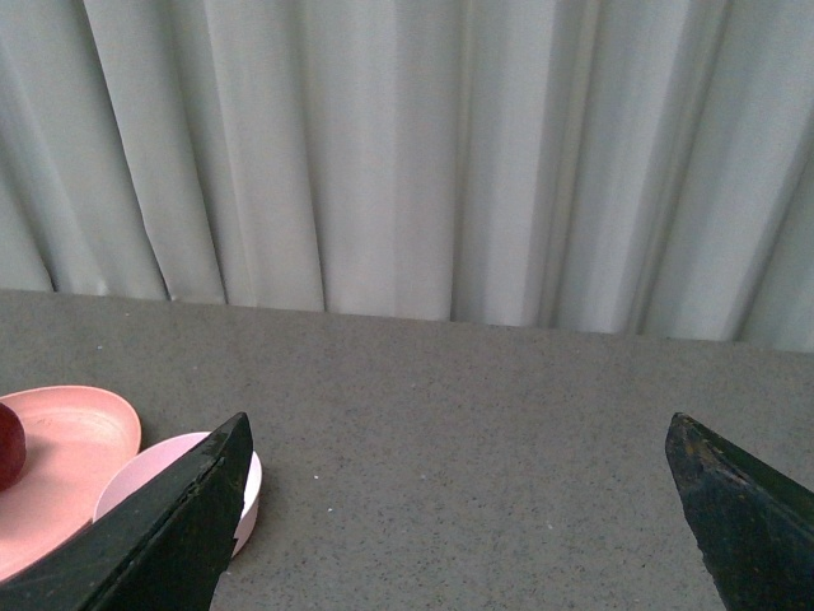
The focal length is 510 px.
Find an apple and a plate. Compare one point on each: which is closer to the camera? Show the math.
Apple: pixel (8, 446), depth ≈ 43.7 cm
Plate: pixel (64, 446), depth ≈ 48.3 cm
Comparison: 43.7 < 48.3
Answer: apple
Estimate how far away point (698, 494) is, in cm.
8.9
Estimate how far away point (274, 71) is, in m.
0.53
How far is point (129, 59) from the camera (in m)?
0.53
